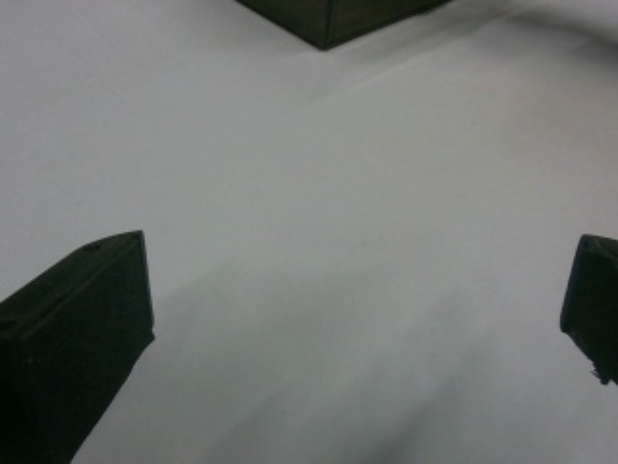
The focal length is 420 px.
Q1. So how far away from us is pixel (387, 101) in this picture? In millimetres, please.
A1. The estimated depth of pixel (387, 101) from the camera is 240 mm.

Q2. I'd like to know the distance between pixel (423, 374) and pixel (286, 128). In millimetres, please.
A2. Measured point to point, pixel (423, 374) and pixel (286, 128) are 137 mm apart.

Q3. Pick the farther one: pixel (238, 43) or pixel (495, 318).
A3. Between pixel (238, 43) and pixel (495, 318), the one lying at greater depth is pixel (238, 43).

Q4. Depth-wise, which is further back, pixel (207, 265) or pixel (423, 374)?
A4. Checking pixel (207, 265) against pixel (423, 374), the farther from the camera turns out to be pixel (207, 265).

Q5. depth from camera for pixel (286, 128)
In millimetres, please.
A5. The scene depth at pixel (286, 128) is 217 mm.

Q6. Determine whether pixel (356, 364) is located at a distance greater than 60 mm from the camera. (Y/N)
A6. Y

